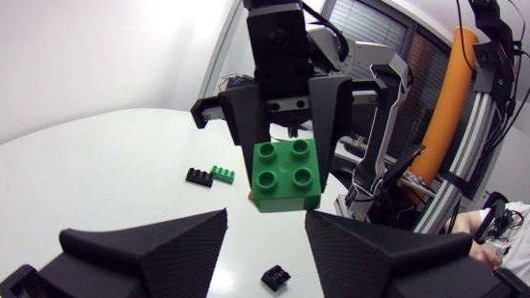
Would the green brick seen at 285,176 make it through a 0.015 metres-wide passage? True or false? false
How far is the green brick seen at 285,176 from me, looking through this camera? 0.099 metres
